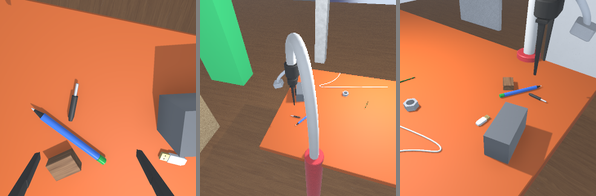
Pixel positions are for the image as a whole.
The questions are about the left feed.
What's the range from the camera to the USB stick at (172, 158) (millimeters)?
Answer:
~241 millimeters
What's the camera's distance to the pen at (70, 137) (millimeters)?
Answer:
~221 millimeters
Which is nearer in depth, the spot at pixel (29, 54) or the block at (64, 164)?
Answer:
The spot at pixel (29, 54)
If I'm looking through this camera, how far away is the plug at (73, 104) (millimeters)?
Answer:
~209 millimeters
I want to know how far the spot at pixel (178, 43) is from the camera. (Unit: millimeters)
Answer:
~200 millimeters
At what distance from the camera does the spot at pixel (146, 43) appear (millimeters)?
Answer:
~198 millimeters
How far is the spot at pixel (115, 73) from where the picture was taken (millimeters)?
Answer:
~208 millimeters
